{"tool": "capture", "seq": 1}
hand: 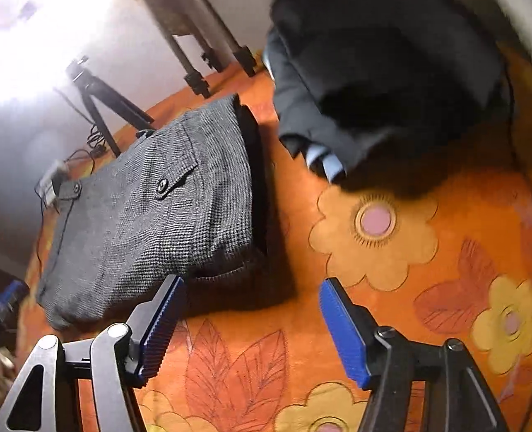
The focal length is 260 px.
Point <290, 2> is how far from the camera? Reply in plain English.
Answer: The distance from the camera to point <290, 2> is 23.6 centimetres.
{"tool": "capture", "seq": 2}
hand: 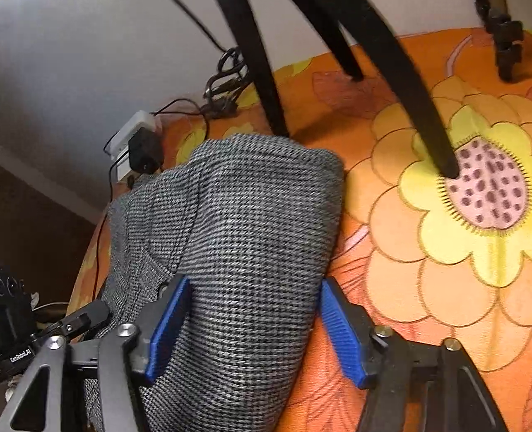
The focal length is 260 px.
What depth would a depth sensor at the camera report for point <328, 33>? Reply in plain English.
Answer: Point <328, 33> sits 14.4 centimetres from the camera.
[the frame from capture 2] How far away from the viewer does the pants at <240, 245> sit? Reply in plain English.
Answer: Along the camera's viewing axis, the pants at <240, 245> is 11.5 centimetres out.
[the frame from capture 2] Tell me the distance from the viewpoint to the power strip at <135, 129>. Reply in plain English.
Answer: The z-distance from the camera to the power strip at <135, 129> is 32.5 centimetres.
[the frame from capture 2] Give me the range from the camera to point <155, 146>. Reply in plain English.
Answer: The camera sees point <155, 146> at a depth of 33.4 centimetres.
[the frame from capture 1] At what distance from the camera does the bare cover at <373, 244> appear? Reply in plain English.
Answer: From the lens, the bare cover at <373, 244> is about 17.6 centimetres away.
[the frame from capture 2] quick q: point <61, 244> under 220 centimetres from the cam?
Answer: yes
